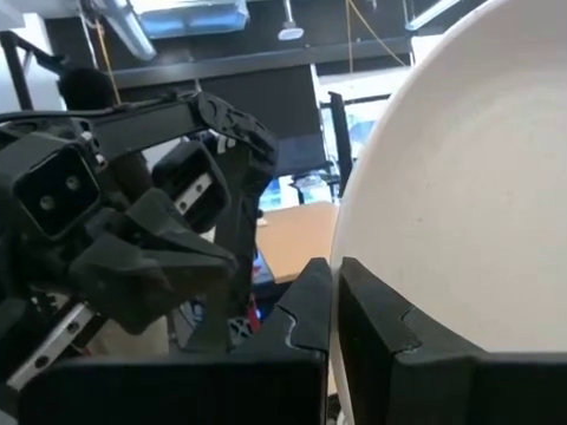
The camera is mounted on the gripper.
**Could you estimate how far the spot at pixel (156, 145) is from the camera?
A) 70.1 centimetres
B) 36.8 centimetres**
B

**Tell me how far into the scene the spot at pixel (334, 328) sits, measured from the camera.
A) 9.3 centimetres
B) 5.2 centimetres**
A

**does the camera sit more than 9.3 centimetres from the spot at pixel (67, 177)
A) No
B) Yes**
B

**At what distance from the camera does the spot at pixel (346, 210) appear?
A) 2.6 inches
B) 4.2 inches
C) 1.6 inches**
B

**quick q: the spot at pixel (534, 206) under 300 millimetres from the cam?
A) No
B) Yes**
B

